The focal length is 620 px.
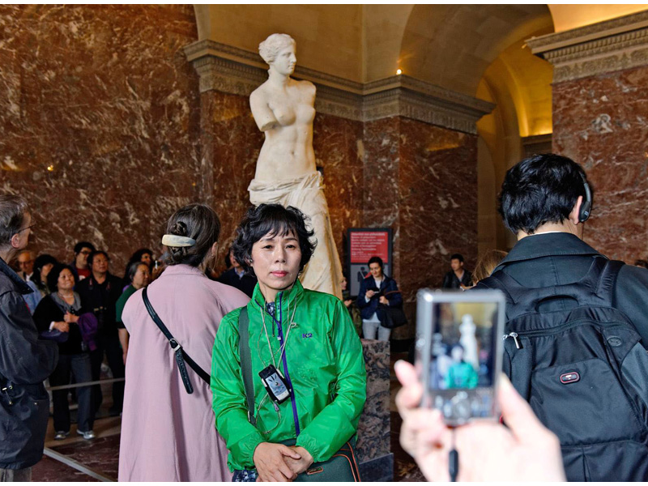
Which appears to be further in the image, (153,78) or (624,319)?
(153,78)

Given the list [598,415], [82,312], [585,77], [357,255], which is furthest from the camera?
[357,255]

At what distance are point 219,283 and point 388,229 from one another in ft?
26.8

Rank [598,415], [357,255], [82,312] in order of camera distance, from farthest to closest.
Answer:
[357,255] → [82,312] → [598,415]

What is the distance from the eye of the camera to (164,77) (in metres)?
9.47

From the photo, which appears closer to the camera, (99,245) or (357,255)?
(99,245)

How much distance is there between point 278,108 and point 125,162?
175 inches

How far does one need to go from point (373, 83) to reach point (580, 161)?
4.59 metres

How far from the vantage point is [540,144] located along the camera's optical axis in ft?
59.3

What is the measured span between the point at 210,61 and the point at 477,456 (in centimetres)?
955

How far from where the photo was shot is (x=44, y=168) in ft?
27.1

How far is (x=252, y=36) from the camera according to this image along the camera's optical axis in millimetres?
10057

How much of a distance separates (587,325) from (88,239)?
816 cm

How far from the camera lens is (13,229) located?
2870 millimetres

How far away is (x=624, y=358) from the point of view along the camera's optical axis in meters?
1.51

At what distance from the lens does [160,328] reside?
106 inches

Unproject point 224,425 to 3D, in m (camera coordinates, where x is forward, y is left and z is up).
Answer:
(2.17, 0.34, -0.63)

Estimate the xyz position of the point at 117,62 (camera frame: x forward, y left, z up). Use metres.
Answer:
(9.00, 2.95, 2.58)

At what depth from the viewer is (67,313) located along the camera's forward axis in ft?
19.4

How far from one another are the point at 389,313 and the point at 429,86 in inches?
209

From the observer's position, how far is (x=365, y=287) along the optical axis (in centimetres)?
874

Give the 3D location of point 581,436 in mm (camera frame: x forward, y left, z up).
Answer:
(1507, -633, -478)

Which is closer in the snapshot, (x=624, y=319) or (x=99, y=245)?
(x=624, y=319)
